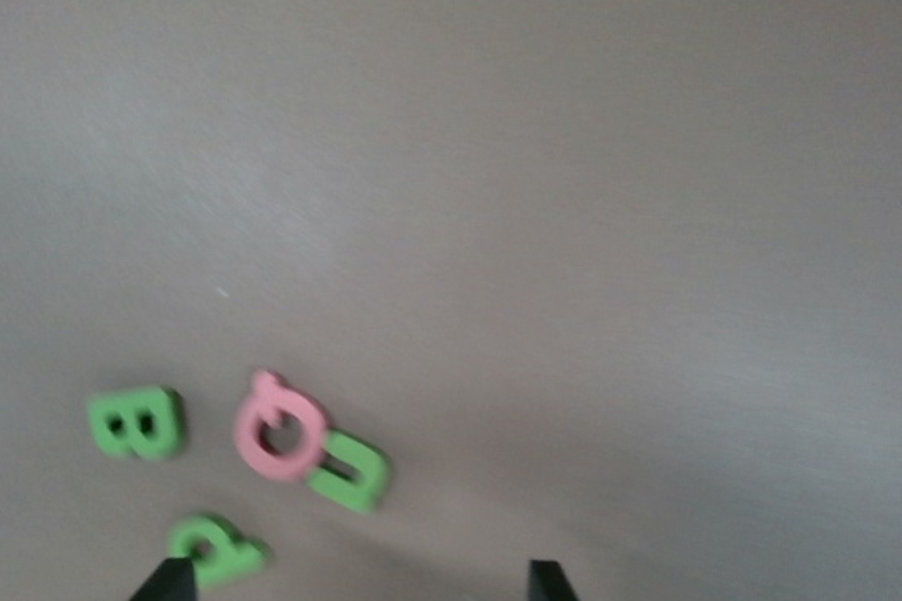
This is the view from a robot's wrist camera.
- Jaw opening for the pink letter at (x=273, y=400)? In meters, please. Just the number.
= 0.035
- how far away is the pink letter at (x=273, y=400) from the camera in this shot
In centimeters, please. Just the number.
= 22.0
